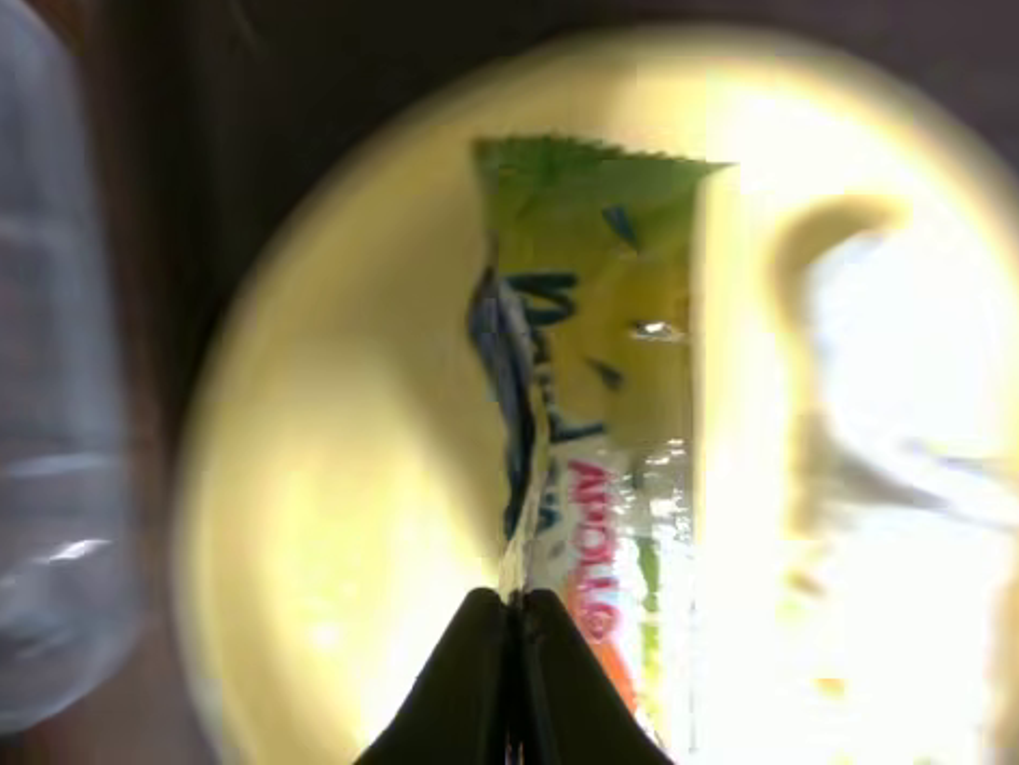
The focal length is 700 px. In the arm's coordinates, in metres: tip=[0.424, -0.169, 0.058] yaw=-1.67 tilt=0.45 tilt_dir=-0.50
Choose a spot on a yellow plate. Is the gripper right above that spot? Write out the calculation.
Yellow plate: at (327, 528)
Where the gripper would land: (452, 530)
Gap right in the image ≈ -0.025 m
Gap up in the image ≈ 0.002 m
Image right, in the arm's axes = (cos(yaw), sin(yaw)) = (cos(-1.67), sin(-1.67)) = (-0.099, -0.995)
Image up, in the arm's axes = (-sin(yaw), cos(yaw)) = (0.995, -0.099)
Move = gap right * image right + gap up * image up = -0.025 * (-0.099, -0.995) + 0.002 * (0.995, -0.099) = (0.004, 0.025) m
New position = tip + move = (0.424, -0.169) + (0.004, 0.025) = (0.428, -0.144) m
Distance to move = sqrt(0.004^2 + 0.025^2) = 0.025 m
Lined up (within 0.02 m)? 0.025 >= 0.02, so no
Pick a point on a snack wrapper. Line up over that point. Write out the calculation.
Snack wrapper: at (596, 420)
Where the gripper would land: (452, 530)
Gap right in the image ≈ 0.029 m
Gap up in the image ≈ 0.024 m
Image right, in the arm's axes = (cos(yaw), sin(yaw)) = (cos(-1.67), sin(-1.67)) = (-0.099, -0.995)
Image up, in the arm's axes = (-sin(yaw), cos(yaw)) = (0.995, -0.099)
Move = gap right * image right + gap up * image up = 0.029 * (-0.099, -0.995) + 0.024 * (0.995, -0.099) = (0.021, -0.031) m
New position = tip + move = (0.424, -0.169) + (0.021, -0.031) = (0.445, -0.200) m
Distance to move = sqrt(0.021^2 + (-0.031)^2) = 0.037 m
Lined up before moving (within 0.02 m)? 0.037 >= 0.02, so no
